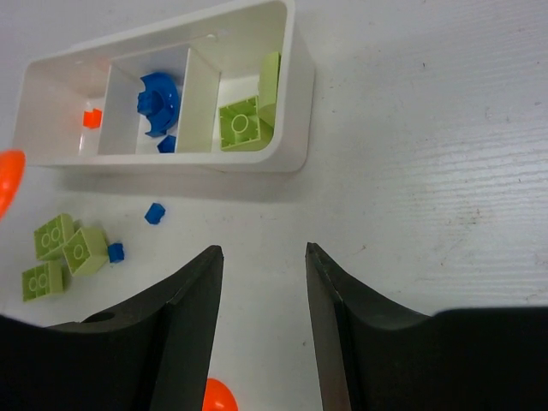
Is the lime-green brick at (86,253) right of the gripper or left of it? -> left
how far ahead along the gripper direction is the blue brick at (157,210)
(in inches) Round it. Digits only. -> 4
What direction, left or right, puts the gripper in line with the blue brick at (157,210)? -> left
